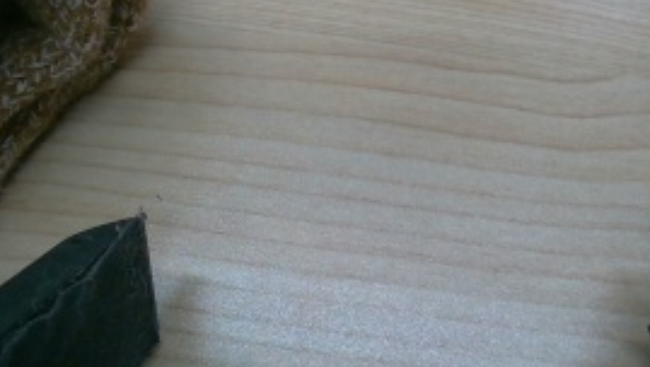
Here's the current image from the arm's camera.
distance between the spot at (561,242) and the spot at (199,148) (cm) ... 7.9
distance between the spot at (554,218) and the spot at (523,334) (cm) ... 2.6
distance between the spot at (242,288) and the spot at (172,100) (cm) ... 4.9
